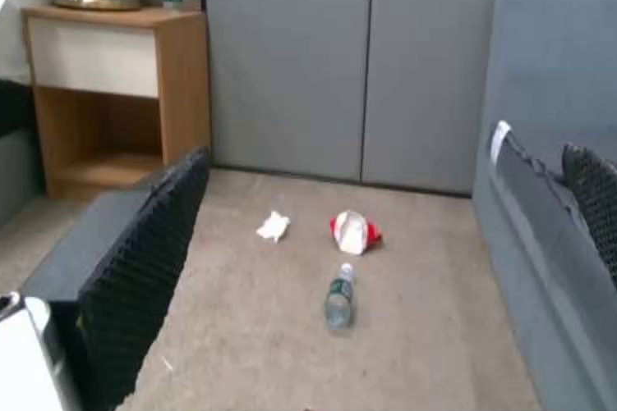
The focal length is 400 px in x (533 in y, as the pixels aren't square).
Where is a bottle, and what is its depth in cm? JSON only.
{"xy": [340, 293], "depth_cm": 83.3}
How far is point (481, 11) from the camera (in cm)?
119.9
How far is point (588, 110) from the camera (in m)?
1.050
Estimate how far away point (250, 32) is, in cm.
134.0
